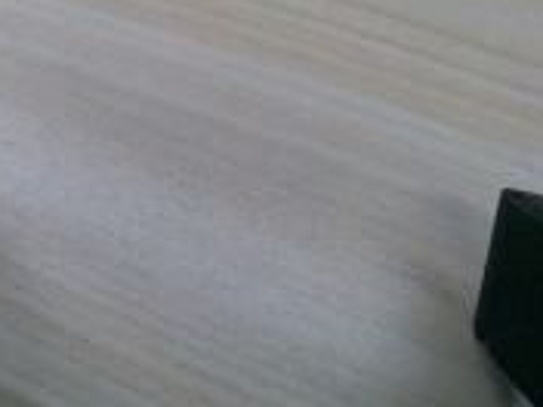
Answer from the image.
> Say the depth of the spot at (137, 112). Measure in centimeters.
It's about 11.7 cm away.
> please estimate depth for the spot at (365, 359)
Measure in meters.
The depth is 0.107 m.
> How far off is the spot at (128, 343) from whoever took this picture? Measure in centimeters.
Roughly 10.1 cm.
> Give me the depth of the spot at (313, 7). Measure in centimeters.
13.4 cm from the camera.
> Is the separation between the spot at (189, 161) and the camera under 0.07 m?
no
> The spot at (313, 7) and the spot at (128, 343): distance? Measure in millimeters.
75 mm
